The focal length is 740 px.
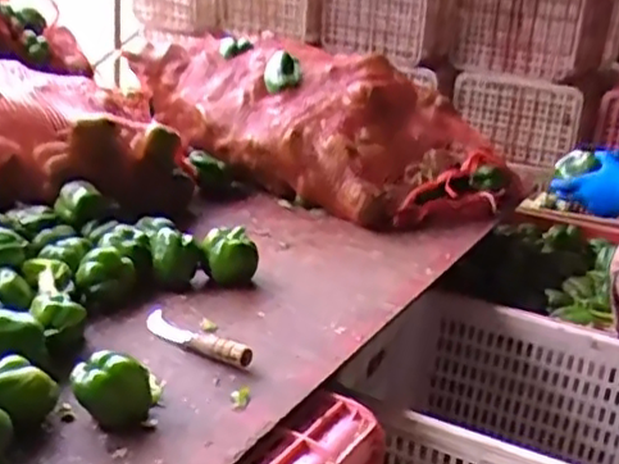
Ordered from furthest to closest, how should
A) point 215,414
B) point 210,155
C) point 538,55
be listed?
point 538,55 > point 210,155 > point 215,414

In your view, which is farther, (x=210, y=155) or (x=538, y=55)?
(x=538, y=55)

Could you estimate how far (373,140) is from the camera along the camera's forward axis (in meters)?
1.392

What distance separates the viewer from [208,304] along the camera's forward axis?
1032 millimetres

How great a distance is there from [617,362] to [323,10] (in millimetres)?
1451

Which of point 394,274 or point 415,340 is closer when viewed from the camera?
point 394,274

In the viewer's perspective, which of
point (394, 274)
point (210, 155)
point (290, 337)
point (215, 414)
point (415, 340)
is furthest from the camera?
point (210, 155)

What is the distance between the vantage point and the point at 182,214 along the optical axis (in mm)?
1321

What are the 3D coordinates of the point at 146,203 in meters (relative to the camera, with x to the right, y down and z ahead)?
(-0.283, -0.050, 1.288)

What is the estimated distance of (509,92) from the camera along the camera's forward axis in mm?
2046

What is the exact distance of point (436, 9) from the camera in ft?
6.594

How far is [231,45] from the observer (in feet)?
5.198

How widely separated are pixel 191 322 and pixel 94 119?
0.404 metres

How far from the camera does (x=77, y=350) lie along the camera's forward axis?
94.5cm

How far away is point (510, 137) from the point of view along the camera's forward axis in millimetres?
2075

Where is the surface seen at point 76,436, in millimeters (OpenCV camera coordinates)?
(-241, 211, 762)

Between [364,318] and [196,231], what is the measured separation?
1.463 feet

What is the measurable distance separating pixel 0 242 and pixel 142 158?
1.052 ft

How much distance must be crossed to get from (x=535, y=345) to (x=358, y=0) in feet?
4.170

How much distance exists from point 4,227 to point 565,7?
1478 mm

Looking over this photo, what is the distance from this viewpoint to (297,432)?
0.805 meters

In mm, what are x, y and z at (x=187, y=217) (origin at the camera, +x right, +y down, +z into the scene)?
(-219, -26, 1329)
